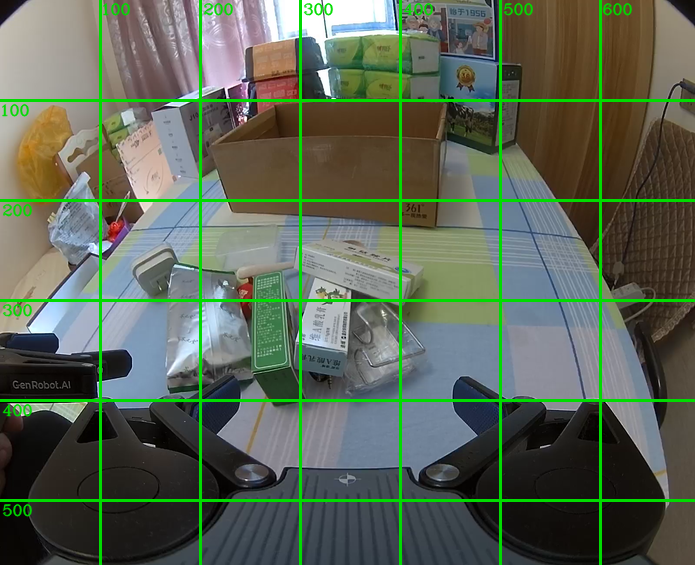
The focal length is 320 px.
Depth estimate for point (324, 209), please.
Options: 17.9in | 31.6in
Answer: 17.9in
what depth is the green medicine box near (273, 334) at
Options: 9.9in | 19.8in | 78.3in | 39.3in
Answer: 9.9in
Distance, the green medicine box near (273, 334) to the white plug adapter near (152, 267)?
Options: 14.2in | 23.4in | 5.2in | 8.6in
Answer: 8.6in
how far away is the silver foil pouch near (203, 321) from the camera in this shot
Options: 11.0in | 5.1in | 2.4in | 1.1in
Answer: 11.0in
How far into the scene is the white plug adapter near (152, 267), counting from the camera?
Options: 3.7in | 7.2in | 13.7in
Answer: 13.7in
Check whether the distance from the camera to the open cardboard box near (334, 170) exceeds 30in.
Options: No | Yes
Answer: No
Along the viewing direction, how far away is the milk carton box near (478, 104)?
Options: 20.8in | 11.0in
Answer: 20.8in
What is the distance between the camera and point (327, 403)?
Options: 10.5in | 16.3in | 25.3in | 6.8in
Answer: 10.5in
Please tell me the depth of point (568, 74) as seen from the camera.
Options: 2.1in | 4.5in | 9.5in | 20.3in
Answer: 20.3in
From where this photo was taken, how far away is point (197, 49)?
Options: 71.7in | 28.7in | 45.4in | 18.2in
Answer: 45.4in
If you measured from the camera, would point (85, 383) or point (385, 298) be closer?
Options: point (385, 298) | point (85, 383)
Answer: point (85, 383)
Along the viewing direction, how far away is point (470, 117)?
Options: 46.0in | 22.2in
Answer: 22.2in
